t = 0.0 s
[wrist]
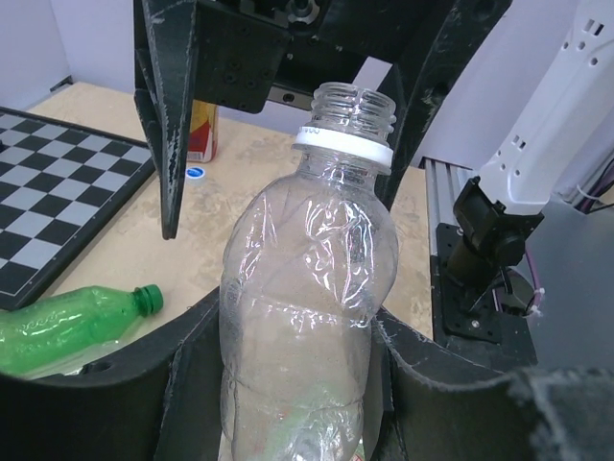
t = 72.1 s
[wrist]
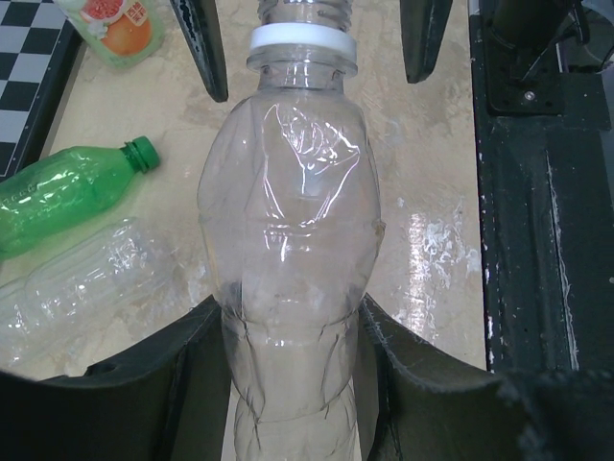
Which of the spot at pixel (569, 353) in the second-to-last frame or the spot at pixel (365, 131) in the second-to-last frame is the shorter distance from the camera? spot at pixel (365, 131) in the second-to-last frame
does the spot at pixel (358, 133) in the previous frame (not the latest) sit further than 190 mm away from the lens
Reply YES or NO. NO
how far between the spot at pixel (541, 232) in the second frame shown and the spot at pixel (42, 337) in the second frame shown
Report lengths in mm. 417
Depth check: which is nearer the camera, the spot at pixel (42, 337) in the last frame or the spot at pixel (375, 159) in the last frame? spot at pixel (42, 337) in the last frame
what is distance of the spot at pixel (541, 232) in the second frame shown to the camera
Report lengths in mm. 324
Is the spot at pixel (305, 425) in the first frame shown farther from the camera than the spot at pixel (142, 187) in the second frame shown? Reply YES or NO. NO
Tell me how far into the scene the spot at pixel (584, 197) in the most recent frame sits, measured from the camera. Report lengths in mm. 330
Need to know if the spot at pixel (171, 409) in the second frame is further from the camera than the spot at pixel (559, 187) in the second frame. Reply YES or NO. NO
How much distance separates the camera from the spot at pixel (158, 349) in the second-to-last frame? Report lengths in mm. 85
